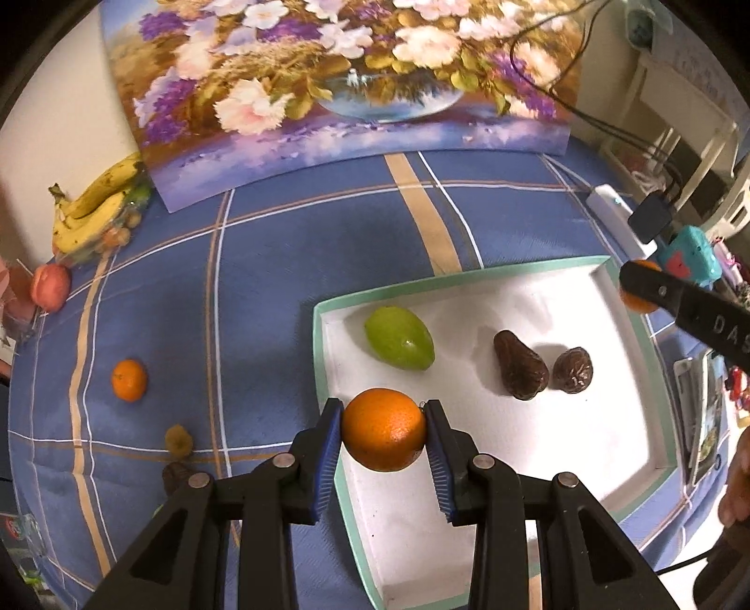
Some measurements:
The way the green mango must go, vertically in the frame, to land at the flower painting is up.
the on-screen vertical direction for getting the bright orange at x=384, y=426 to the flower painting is up
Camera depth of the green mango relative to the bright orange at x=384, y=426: farther.
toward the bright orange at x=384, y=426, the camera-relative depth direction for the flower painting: closer
